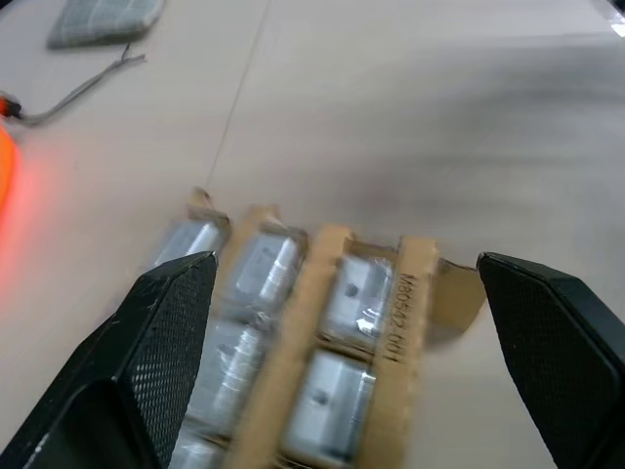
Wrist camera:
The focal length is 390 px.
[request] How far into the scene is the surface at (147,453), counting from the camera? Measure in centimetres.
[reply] 6.2 cm
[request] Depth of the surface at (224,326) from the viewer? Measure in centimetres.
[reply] 15.7 cm
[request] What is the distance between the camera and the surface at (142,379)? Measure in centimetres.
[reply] 6.1 cm
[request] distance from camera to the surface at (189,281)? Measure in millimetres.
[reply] 83 mm
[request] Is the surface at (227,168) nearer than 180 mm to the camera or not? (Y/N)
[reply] N
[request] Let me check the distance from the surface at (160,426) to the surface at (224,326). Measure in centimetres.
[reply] 9.2 cm
